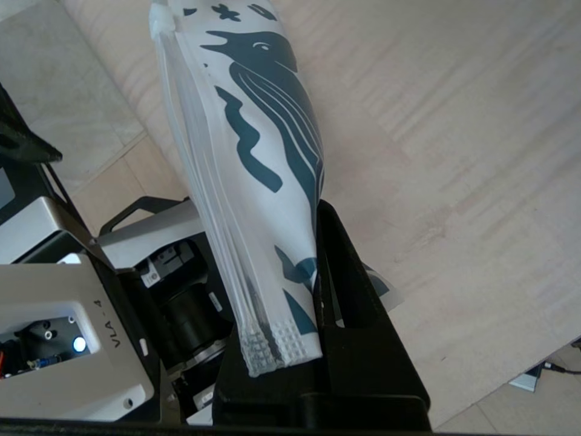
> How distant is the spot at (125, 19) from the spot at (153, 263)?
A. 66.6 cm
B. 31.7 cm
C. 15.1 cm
A.
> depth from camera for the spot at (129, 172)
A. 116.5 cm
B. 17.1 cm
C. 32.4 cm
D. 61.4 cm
A.
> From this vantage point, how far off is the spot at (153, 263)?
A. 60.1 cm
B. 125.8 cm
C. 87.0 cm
C.
